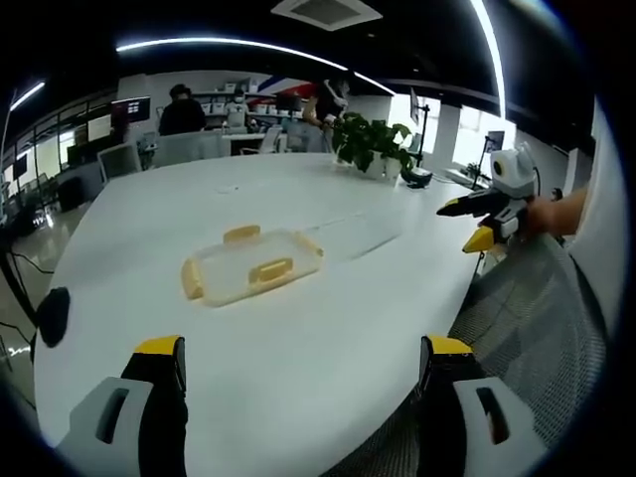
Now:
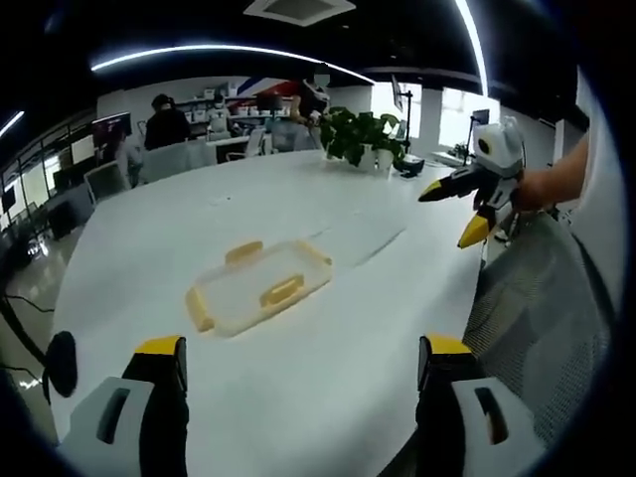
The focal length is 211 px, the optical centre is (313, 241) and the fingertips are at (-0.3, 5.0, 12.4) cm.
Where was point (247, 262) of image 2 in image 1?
[245, 244]
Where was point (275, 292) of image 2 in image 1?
[264, 271]
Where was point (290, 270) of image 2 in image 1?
[281, 254]
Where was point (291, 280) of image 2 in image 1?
[280, 262]
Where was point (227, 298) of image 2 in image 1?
[220, 273]
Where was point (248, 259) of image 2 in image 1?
[246, 241]
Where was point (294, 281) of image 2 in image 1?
[283, 264]
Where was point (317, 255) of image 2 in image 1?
[311, 246]
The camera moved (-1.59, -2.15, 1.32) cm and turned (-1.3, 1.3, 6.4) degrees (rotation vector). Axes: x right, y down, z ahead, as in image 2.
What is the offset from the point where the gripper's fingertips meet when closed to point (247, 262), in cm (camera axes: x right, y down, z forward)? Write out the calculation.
Match in image 1: (245, 244)
Lens distortion: small
With the camera's turn undone = (245, 244) rotated by (1.3, -1.3, -6.4) degrees = (240, 247)
Disparity in y = 247 - 262 = -15 px
Pixels from centre = 247 - 241 = 6 px
Depth = (focal length · move down - pixels from centre · move ahead) / disparity = (211 · (-2.15) - 6 · 1.32) / (-15) = (-453.65 - 7.92) / (-15) = -461.57 / (-15) = 30.8 cm
Right of the camera ≈ -9.9 cm
Down from the camera ≈ 3.3 cm
From the fingertips = (right, down, depth) - fingertips = (-9.9, 3.3, 30.8) - (-0.3, 5.0, 12.4) = (-9.6, -1.7, 18.4) cm
Between the fingers? no
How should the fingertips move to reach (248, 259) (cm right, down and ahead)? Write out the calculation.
Match in image 1: (246, 241)
Lens distortion: small
With the camera's turn undone = (246, 241) rotated by (1.3, -1.3, -6.4) degrees = (241, 244)
Disparity in y = 244 - 259 = -15 px
Pixels from centre = 244 - 241 = 3 px
Depth = (focal length · move down - pixels from centre · move ahead) / disparity = (211 · (-2.15) - 3 · 1.32) / (-15) = (-453.65 - 3.96) / (-15) = -457.61 / (-15) = 30.5 cm
Right of the camera ≈ -9.6 cm
Down from the camera ≈ 2.8 cm
From the fingertips = (right, down, depth) - fingertips = (-9.6, 2.8, 30.5) - (-0.3, 5.0, 12.4) = (-9.3, -2.2, 18.1) cm
Between the fingers? no
